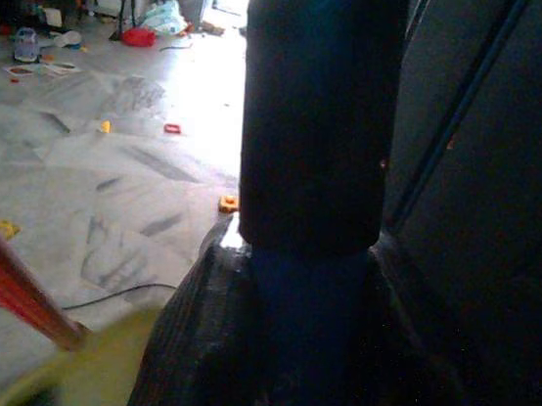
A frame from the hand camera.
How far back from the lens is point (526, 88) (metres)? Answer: 0.327 m.
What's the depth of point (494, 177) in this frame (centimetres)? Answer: 37.0 cm.
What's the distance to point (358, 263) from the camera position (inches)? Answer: 2.7 in.
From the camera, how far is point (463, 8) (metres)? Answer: 0.316 m.
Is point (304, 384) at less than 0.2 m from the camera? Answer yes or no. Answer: Yes.
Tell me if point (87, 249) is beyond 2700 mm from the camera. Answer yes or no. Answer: No.
